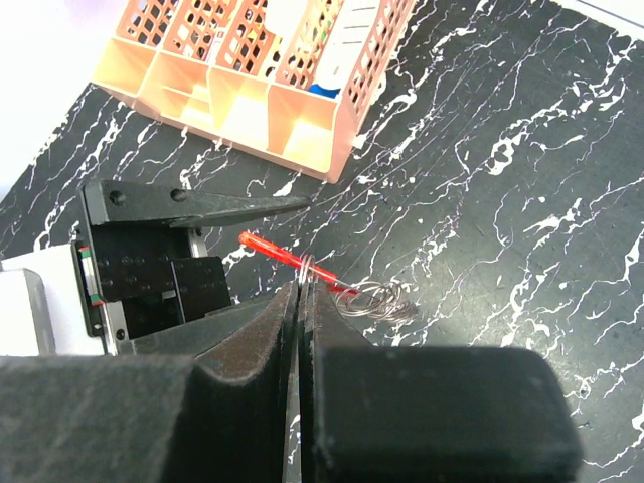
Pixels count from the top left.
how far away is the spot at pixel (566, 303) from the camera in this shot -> That's 39.1 cm.
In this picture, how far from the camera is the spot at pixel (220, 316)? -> 21.4 cm or so.
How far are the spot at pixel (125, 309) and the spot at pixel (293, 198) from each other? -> Roughly 11.2 cm in a straight line.
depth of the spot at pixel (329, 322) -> It's 9.8 cm away.
